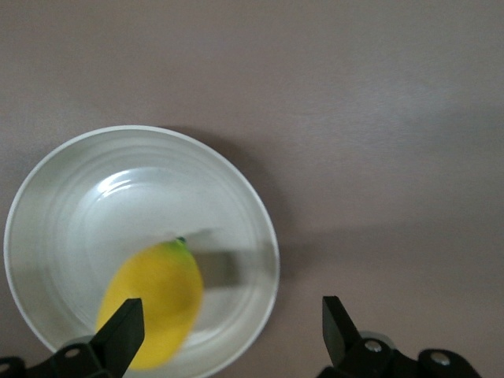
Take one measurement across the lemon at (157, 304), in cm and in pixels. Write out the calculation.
Physical span: about 6.4 cm
Endpoints: (123, 264), (185, 336)
Span in pixels = sqrt((185 - 123)^2 + (336 - 264)^2) = 95 px
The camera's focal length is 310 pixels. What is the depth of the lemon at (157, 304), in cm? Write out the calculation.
Depth = focal length * physical span / span in pixels = 310 * 6.4 / 95 = 20.9 cm
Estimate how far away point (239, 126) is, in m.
0.226
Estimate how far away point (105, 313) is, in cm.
19.2
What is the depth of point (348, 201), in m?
0.233
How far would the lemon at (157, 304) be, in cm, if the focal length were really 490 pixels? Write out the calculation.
Depth = focal length * physical span / span in pixels = 490 * 6.4 / 95 = 33.0 cm
